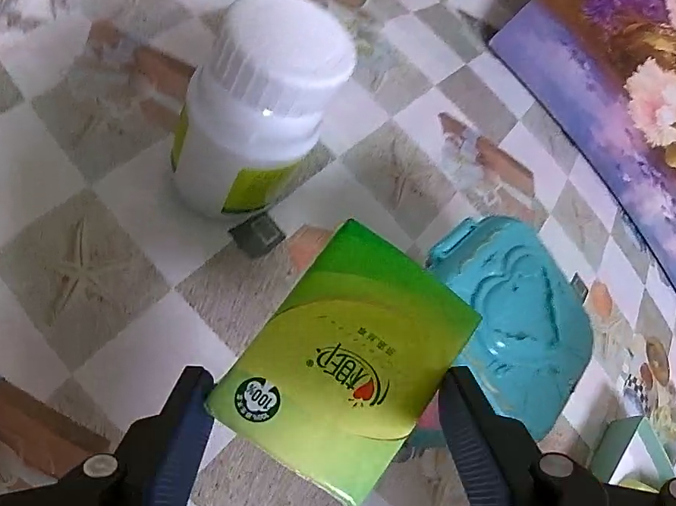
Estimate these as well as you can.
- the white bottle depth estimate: 6.3 inches.
